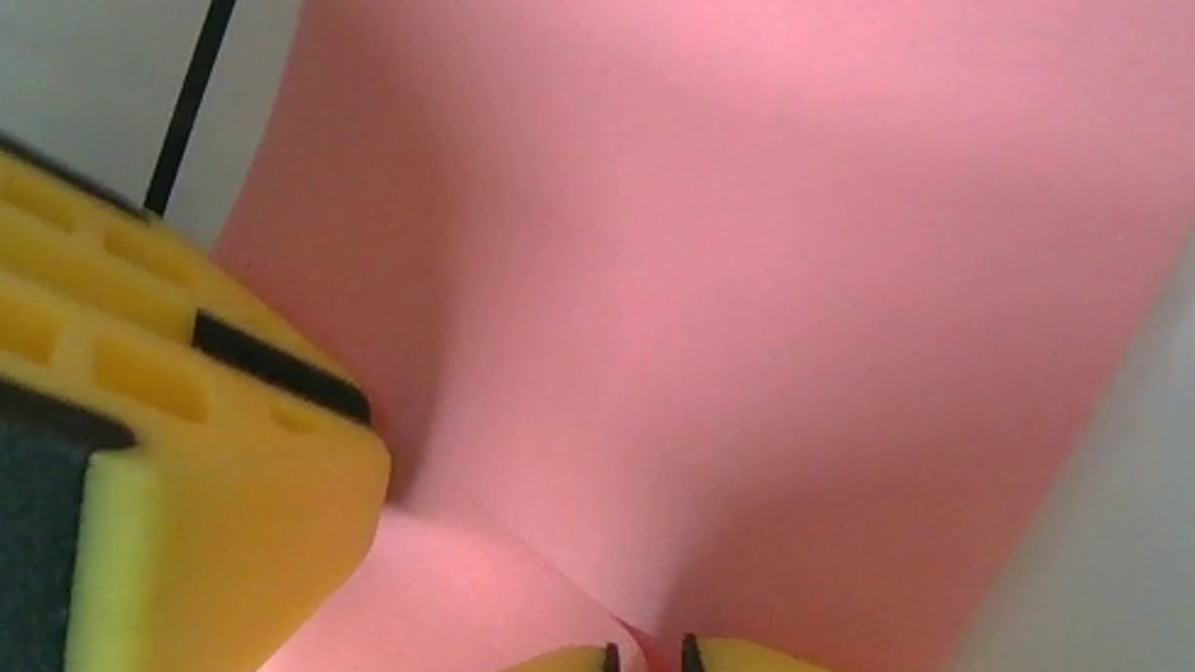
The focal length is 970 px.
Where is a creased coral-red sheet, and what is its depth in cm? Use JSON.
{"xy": [766, 108], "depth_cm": 9.9}
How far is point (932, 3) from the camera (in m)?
0.094
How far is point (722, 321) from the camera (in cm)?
10.0
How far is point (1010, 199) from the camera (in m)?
0.091
